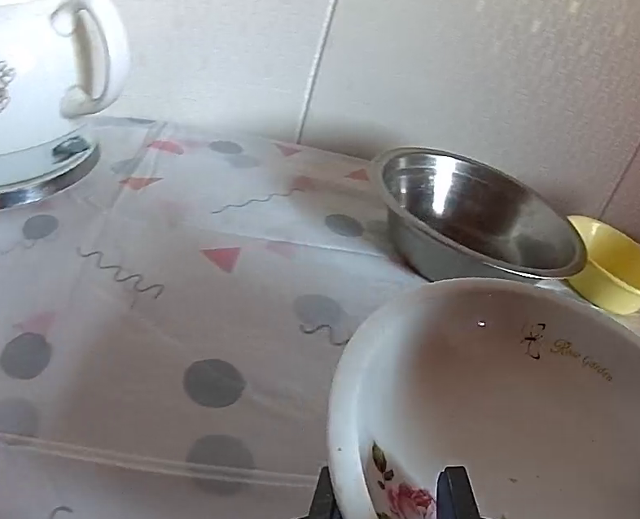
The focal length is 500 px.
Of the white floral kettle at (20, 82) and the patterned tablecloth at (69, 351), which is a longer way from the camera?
white floral kettle

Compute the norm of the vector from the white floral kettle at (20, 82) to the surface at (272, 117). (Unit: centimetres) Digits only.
25.8

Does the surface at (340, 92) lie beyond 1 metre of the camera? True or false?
false

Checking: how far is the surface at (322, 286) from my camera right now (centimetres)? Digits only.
32.1

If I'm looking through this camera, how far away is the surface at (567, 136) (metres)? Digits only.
0.513

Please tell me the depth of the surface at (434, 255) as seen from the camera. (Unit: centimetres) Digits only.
32.4

